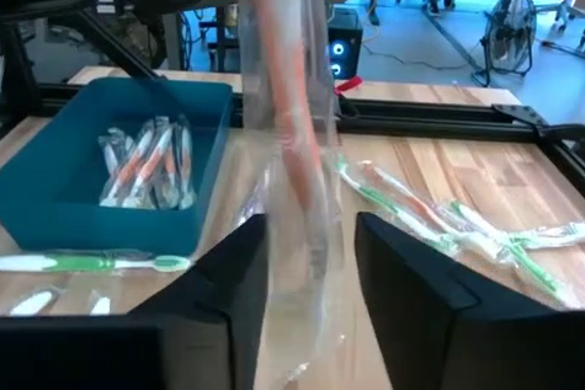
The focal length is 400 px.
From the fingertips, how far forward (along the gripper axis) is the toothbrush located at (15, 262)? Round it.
About 20 centimeters.
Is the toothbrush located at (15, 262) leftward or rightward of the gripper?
Left.
